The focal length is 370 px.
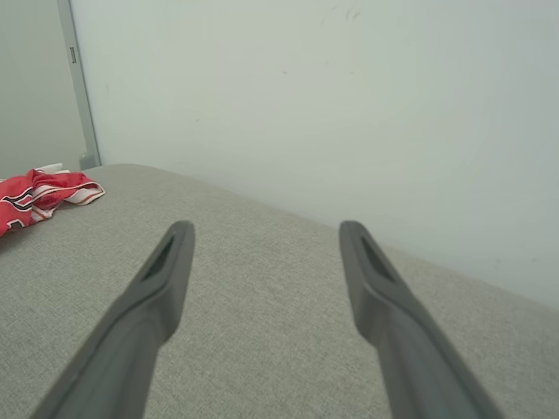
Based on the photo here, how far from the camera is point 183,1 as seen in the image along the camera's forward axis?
0.658m

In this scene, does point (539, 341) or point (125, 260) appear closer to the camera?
point (539, 341)

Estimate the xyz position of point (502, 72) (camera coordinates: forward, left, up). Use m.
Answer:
(0.444, -0.268, 0.166)

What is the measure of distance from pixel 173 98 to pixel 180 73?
0.058 metres

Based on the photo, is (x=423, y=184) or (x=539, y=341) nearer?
(x=539, y=341)

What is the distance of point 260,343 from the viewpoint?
0.946ft

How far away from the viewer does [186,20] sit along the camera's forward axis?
0.670m

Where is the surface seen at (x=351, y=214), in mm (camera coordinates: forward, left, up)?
(612, -119, -8)

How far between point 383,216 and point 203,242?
313 mm

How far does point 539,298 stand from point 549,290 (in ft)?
0.060

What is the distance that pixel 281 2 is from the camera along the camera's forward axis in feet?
1.845

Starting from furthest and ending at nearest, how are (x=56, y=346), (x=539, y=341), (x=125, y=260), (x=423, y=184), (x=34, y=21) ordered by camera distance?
(x=34, y=21), (x=423, y=184), (x=125, y=260), (x=539, y=341), (x=56, y=346)

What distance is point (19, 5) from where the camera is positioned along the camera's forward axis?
0.739m

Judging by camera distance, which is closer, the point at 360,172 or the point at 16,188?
the point at 16,188

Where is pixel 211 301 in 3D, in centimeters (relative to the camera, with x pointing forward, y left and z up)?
(32.5, 6.1, -8.2)

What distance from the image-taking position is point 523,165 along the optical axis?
18.33 inches

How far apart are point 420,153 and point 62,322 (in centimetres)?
48.0

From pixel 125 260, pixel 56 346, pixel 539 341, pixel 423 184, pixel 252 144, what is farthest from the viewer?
pixel 252 144

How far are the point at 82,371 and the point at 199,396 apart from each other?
211mm

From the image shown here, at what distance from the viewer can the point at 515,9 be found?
0.416 m

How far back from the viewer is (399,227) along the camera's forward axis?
58.4 centimetres

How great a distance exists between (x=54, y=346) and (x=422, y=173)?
1.609 ft

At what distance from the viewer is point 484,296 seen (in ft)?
1.233
